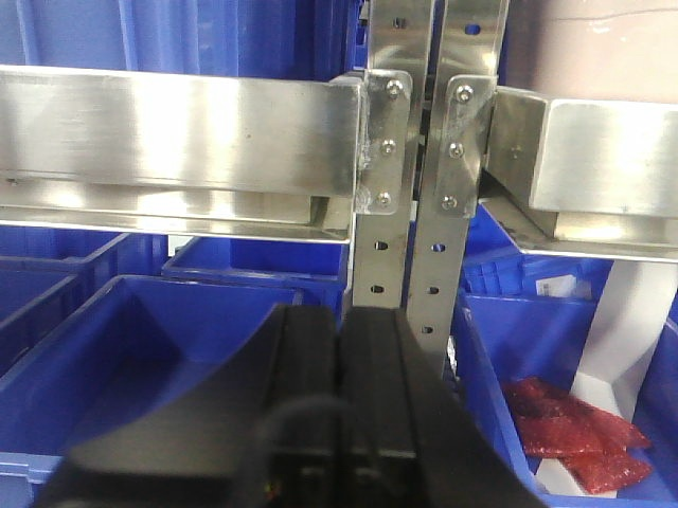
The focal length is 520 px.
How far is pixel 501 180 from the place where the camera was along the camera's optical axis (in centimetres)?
38.4

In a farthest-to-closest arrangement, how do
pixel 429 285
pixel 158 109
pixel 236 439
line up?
pixel 429 285
pixel 158 109
pixel 236 439

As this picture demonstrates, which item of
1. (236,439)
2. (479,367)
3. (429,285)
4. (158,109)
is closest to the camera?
(236,439)

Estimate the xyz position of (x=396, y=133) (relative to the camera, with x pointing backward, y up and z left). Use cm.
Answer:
(-38.2, 7.1, -5.0)

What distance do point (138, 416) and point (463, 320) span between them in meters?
0.54

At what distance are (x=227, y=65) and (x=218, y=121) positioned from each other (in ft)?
0.29

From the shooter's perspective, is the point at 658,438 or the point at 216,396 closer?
the point at 216,396

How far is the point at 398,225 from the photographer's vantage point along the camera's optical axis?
45.9cm

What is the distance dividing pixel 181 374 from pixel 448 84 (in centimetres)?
70.9

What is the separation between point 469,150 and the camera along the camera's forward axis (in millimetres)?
424

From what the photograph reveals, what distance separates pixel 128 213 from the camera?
1.173 ft

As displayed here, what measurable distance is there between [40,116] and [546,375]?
89.7cm

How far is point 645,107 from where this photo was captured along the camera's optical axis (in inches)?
11.78

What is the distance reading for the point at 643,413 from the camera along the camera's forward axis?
0.88 metres

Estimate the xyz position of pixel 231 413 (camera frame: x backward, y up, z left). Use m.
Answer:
(-0.072, -0.025, 0.013)

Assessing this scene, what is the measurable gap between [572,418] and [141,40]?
2.692ft

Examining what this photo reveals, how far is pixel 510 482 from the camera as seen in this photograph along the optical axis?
62 mm

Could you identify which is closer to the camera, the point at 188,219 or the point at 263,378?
the point at 263,378

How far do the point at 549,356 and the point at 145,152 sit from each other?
0.84 metres

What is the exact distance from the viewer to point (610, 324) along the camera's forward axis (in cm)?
88.8

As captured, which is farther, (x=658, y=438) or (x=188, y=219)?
(x=658, y=438)

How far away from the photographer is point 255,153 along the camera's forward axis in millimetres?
316

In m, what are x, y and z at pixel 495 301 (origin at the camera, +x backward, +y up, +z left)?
(-0.931, -0.123, -0.295)
